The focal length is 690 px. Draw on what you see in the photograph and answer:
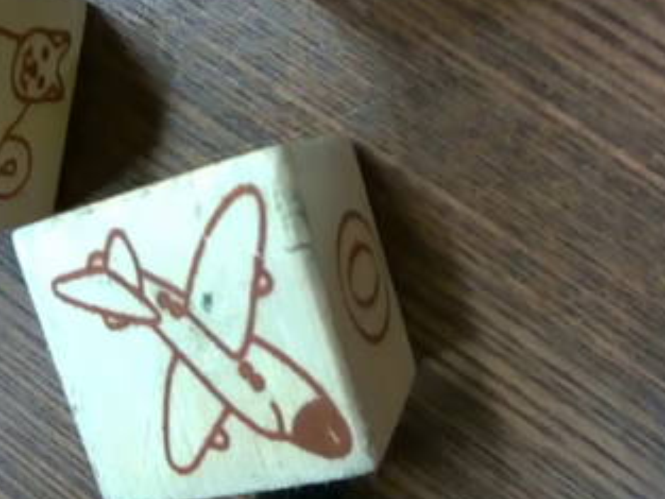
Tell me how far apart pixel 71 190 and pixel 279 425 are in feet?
0.172

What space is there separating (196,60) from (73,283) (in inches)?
1.49

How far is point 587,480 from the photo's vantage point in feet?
0.283

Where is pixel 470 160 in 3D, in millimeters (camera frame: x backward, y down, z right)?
(-83, -11, 16)

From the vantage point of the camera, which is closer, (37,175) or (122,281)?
(122,281)

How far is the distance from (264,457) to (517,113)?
0.048 metres

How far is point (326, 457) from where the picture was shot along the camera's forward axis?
0.061 meters

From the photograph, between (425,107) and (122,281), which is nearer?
(122,281)

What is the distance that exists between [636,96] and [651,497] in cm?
4.8

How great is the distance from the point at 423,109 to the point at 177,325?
0.040m

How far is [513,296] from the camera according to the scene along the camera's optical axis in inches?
3.32

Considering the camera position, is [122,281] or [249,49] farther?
[249,49]

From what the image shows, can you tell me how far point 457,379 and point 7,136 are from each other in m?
0.062

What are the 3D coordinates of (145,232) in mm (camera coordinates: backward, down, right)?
(-60, -1, -16)

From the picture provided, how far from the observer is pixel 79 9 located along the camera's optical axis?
86 mm

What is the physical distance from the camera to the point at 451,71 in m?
0.081

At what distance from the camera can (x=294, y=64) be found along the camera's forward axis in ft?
0.280

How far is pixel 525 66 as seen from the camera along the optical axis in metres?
0.079

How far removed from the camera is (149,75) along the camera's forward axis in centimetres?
9.0

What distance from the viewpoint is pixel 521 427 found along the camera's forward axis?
3.43 inches

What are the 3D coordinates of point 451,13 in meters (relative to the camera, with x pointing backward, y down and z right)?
(-0.080, -0.027, 0.013)
